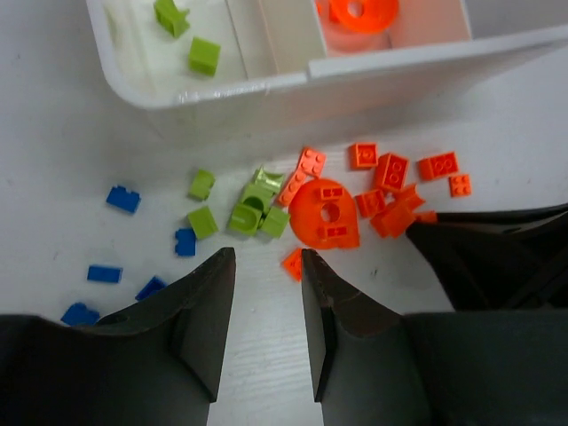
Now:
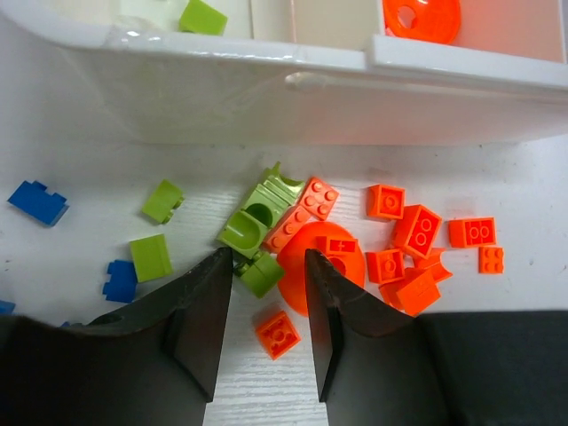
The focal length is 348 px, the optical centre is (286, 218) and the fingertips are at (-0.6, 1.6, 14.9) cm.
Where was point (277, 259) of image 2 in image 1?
[288, 211]
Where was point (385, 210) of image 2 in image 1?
[364, 161]
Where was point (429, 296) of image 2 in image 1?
[407, 220]
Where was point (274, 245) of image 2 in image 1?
[284, 200]
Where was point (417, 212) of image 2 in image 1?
[388, 158]
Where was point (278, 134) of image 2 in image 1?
[272, 123]
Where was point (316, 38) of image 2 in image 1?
[283, 44]
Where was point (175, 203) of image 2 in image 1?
[210, 184]
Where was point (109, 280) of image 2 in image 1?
[177, 242]
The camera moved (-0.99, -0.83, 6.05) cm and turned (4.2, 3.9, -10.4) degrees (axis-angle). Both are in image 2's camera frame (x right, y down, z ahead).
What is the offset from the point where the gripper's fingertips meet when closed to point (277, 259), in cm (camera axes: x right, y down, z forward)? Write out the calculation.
Match in image 1: (288, 211)
Lens distortion: small
With the camera's turn undone = (288, 211) rotated by (-4.2, -3.9, 10.4) degrees = (263, 235)
Shift in y = 235 − 259 = -24 px
Pixels from centre = 235 − 218 = 17 px
Depth = (focal length × move down − pixels from centre × move ahead) / shift = (348 × (-0.83) − 17 × 6.05) / (-24) = (-288.84 − 102.85) / (-24) = -391.69 / (-24) = 16.3 cm
Right of the camera = (x − centre x) × depth / focal length = (277 − 286) × 16.3 / 348 = -0.4 cm
Down from the camera = (y − centre y) × depth / focal length = (259 − 218) × 16.3 / 348 = 1.9 cm
Offset = (right, down, depth) − fingertips = (-0.4, 1.9, 16.3) − (-0.6, 1.6, 14.9) = (0.2, 0.3, 1.4) cm
If I closed now, would that point be between the fingertips? maybe
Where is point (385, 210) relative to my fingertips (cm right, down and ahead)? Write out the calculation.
Match in image 1: (364, 161)
Lens distortion: small
With the camera's turn undone = (364, 161) rotated by (-4.2, -3.9, 10.4) degrees = (346, 200)
Shift in x = 346 − 385 = -39 px
Pixels from centre = 346 − 286 = 60 px
Depth = (focal length × move right − pixels from centre × move ahead) / shift = (348 × (-0.99) − 60 × 6.05) / (-39) = (-344.52 − 363) / (-39) = -707.52 / (-39) = 18.1 cm
Right of the camera = (x − centre x) × depth / focal length = (385 − 286) × 18.1 / 348 = 5.1 cm
Down from the camera = (y − centre y) × depth / focal length = (210 − 218) × 18.1 / 348 = -0.4 cm
Offset = (right, down, depth) − fingertips = (5.1, -0.4, 18.1) − (-0.6, 1.6, 14.9) = (5.7, -2.0, 3.2) cm
If I closed now, would that point be between the fingertips? no
